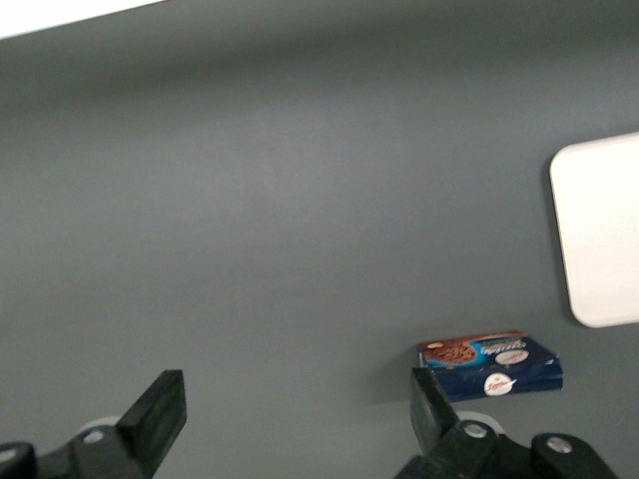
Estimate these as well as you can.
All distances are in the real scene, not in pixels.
[request] What is the Euclidean distance between point (211,308) and point (111,271)? Tell me briefly.
[reply] approx 14.0 cm
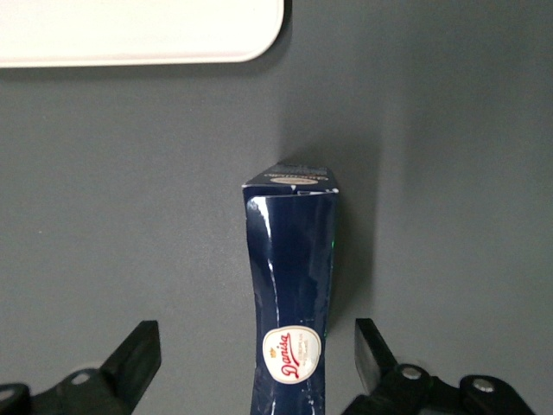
[request] What is the Euclidean distance between point (137,47) and the cookie box at (291,286)? Tell me briefly.
[reply] approx 19.4 cm
